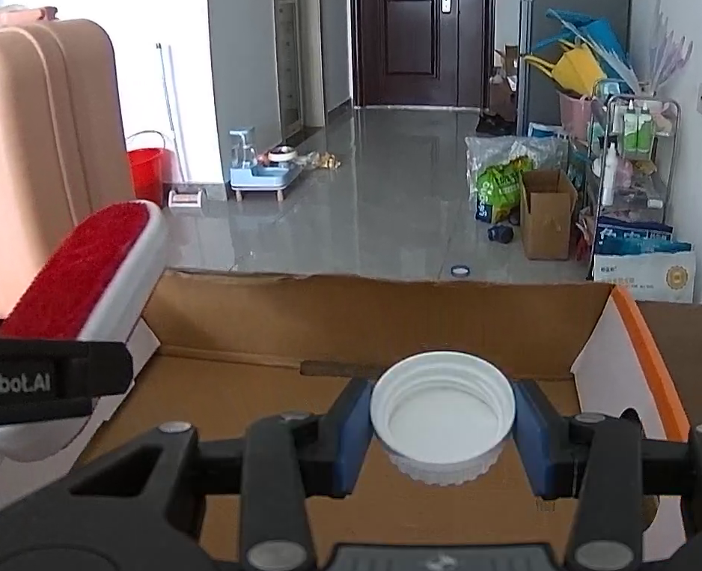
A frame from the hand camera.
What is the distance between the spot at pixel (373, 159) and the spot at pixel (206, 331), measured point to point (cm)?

306.5 centimeters.

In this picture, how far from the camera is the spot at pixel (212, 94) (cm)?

256.7 centimeters.

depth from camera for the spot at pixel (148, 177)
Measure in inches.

106.7 inches.

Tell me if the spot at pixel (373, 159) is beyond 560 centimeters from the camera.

No.

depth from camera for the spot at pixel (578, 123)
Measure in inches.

84.7 inches.

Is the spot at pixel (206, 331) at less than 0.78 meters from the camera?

Yes.

